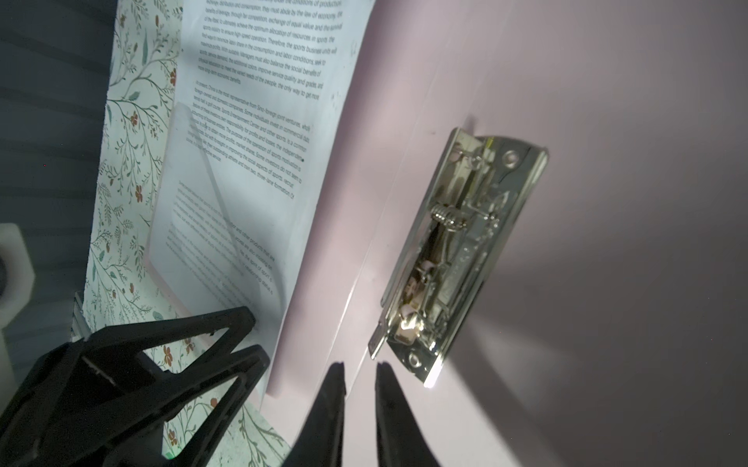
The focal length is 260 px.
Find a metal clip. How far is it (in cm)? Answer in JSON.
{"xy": [489, 169], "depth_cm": 9.6}
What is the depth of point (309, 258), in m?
0.152
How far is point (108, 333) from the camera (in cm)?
13.7
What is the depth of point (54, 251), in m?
0.389
